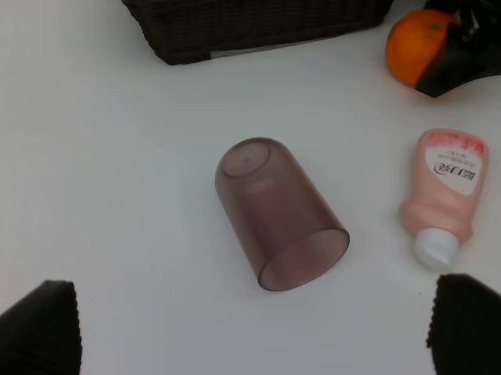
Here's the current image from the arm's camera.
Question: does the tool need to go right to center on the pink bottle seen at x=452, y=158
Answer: Yes

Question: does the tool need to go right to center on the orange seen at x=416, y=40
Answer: Yes

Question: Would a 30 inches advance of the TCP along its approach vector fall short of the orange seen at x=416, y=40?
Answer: No

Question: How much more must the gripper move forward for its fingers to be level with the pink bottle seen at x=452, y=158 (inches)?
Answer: 9.6 inches along the approach axis.

